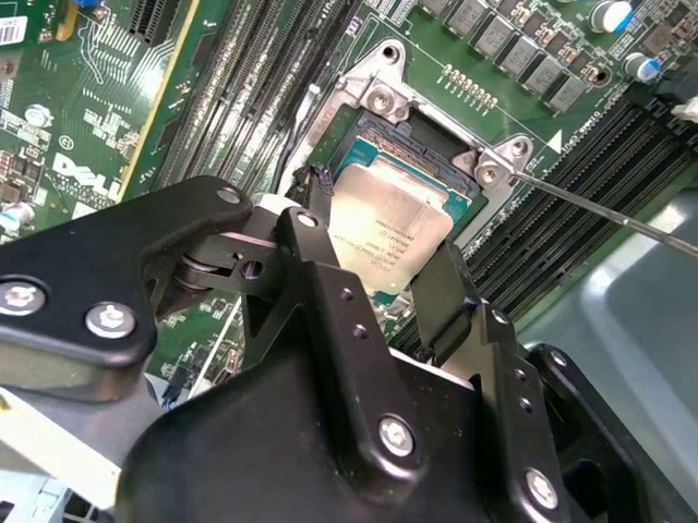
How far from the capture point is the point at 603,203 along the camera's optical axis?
0.16 meters

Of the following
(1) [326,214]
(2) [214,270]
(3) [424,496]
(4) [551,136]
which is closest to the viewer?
(3) [424,496]

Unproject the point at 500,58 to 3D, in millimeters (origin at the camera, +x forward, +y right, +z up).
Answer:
(135, 48, 63)

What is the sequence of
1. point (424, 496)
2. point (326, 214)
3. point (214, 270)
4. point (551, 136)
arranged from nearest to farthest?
point (424, 496) < point (214, 270) < point (326, 214) < point (551, 136)

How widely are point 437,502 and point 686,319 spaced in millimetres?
127

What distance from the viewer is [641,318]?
0.508 feet

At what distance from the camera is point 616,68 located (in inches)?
5.43

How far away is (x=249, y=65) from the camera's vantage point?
13.9cm

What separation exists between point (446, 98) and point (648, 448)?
0.13 metres

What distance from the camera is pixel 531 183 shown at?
5.58 inches

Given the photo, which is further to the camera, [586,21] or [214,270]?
[586,21]

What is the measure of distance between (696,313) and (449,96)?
0.11 metres

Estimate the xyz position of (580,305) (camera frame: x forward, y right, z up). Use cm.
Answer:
(17.9, 9.7, -2.0)

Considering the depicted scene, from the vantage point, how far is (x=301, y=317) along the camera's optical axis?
0.09 m

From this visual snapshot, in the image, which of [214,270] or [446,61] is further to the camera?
[446,61]

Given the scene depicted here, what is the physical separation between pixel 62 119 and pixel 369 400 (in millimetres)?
153

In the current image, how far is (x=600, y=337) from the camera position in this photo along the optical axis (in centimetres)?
16.5

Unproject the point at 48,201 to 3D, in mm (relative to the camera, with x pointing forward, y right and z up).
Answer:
(169, -118, 23)

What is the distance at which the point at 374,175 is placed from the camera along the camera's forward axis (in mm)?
137

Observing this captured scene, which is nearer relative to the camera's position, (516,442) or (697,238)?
(516,442)

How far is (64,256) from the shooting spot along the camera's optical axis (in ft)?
0.22

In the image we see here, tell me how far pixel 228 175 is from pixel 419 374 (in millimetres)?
107

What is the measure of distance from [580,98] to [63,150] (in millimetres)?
184
